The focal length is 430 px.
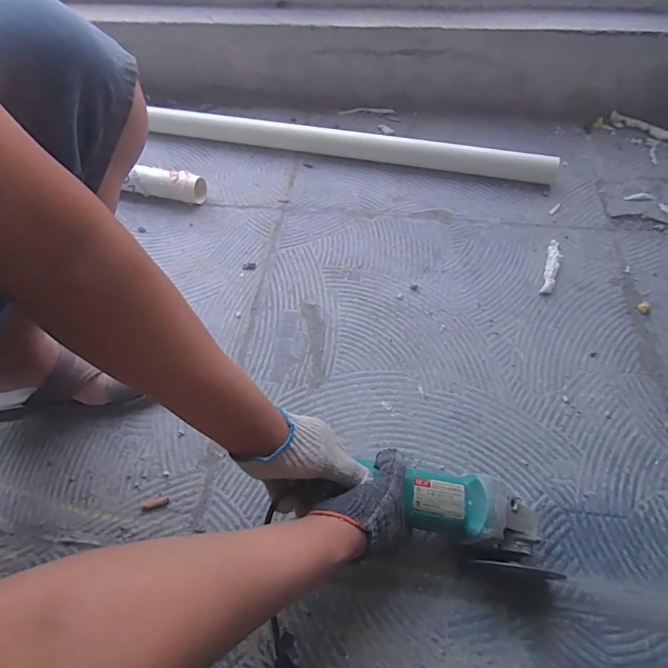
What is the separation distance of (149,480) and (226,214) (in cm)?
49.8

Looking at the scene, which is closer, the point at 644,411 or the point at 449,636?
the point at 449,636

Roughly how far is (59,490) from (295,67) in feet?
3.001

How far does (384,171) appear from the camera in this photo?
0.877 meters

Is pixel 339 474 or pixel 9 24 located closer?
pixel 9 24

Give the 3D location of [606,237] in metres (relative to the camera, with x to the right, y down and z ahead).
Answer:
(0.474, -0.169, 0.756)

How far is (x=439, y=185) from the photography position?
2.787 ft

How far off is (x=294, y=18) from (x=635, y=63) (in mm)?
679

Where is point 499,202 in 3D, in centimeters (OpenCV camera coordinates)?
(30.9, -24.6, 81.1)

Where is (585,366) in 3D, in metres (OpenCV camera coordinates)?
(0.361, 0.046, 0.621)

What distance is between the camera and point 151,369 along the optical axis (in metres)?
0.342

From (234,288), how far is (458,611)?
552 millimetres

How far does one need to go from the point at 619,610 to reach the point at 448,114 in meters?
0.926

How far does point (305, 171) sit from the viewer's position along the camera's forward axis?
0.892 m

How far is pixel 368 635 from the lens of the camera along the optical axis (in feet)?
1.516

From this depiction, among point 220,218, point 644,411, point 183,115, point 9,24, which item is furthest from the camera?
point 183,115

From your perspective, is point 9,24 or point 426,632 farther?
point 426,632

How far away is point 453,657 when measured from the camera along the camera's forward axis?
1.467 feet

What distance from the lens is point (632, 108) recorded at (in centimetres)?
87.8

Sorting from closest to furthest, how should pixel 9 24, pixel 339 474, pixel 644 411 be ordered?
pixel 9 24 → pixel 339 474 → pixel 644 411

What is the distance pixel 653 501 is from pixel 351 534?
15.36 inches

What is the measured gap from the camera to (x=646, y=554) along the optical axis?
19.27 inches

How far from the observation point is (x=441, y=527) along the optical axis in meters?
0.461
